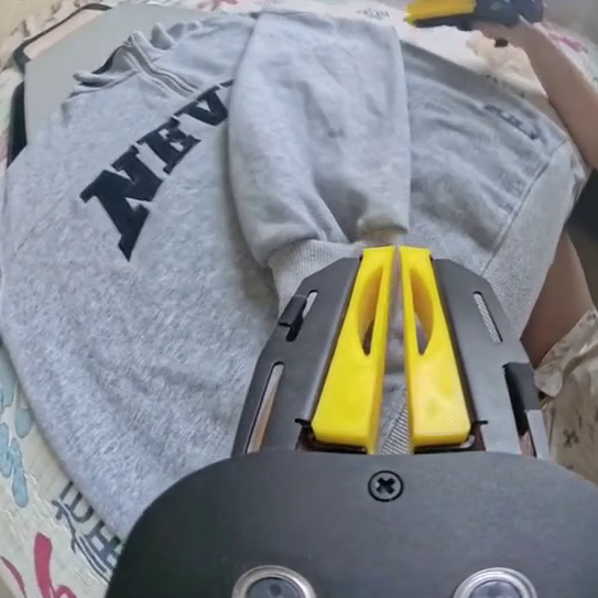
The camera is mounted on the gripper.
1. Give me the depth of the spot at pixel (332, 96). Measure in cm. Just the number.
43.2
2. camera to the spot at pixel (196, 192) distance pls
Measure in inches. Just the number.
15.3
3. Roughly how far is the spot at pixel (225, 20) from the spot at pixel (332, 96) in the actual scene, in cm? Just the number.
51.5
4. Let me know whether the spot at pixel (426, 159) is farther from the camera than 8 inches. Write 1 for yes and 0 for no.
1
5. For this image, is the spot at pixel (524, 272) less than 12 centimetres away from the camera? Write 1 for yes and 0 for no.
0
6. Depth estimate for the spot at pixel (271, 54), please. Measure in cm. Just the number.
49.5
